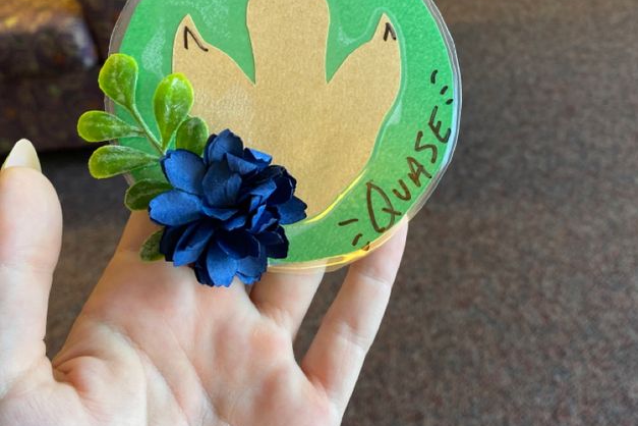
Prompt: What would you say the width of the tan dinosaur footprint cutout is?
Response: 6.1cm

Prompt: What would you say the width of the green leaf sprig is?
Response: 3.9cm

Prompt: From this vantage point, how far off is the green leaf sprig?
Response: 27.9cm

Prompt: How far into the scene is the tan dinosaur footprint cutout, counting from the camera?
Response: 29.8cm

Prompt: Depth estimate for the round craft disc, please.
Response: 29.9cm

